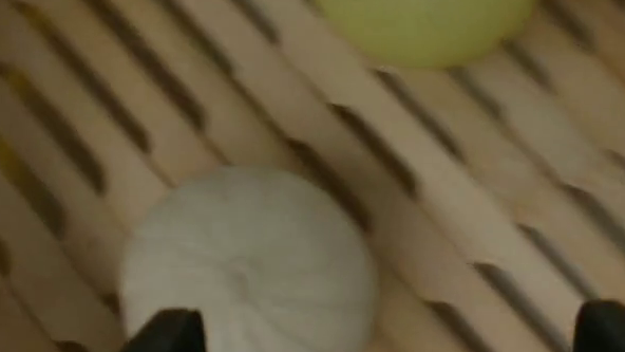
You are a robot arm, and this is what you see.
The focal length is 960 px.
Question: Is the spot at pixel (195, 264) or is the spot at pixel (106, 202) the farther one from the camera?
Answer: the spot at pixel (106, 202)

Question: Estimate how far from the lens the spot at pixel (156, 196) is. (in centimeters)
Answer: 22.6 centimetres

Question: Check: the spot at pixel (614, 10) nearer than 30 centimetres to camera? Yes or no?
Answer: yes

